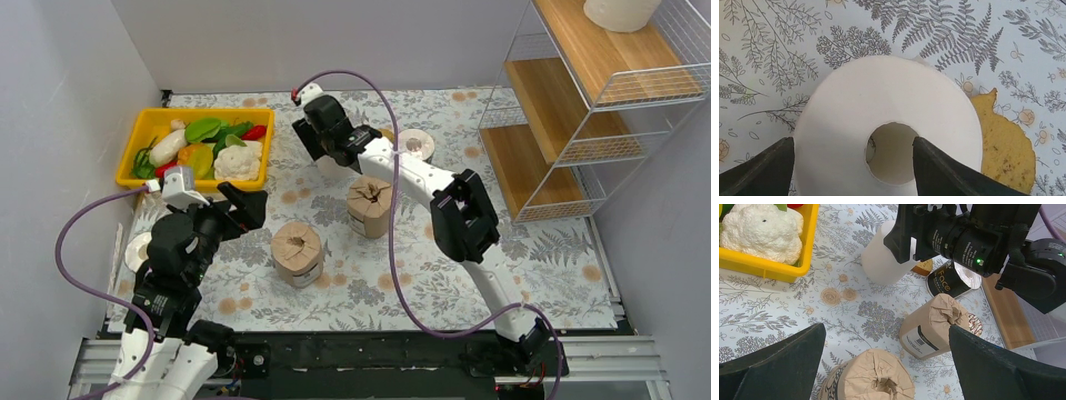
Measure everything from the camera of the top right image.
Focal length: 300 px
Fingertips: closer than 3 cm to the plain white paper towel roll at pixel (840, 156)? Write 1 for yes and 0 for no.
1
